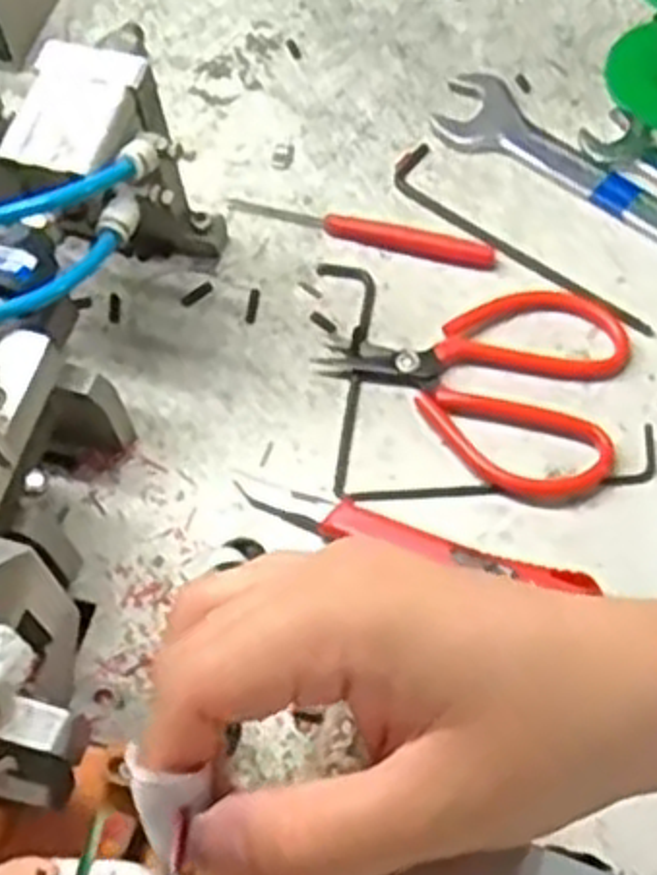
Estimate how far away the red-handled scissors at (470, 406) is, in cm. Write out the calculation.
Edges: (318, 361), (631, 359)
Actual span across the line of sight ~ 13.2 cm
Apparent span = sqrt((631 - 318)**2 + (361 - 359)**2) = 313 px
Focal length ~ 1210 px
Depth = focal length * actual span / apparent span = 1210 * 13.2 / 313 = 51.0 cm
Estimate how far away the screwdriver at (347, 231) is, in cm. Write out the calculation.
Edges: (227, 201), (497, 261)
Actual span across the line of sight ~ 12.7 cm
Apparent span = sqrt((497 - 227)**2 + (261 - 201)**2) = 277 px
Depth = focal length * actual span / apparent span = 1210 * 12.7 / 277 = 55.5 cm
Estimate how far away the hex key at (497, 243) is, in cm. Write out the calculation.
Edges: (414, 147), (646, 336)
Actual span across the line of sight ~ 13.4 cm
Apparent span = sqrt((646 - 414)**2 + (336 - 147)**2) = 299 px
Depth = focal length * actual span / apparent span = 1210 * 13.4 / 299 = 54.2 cm
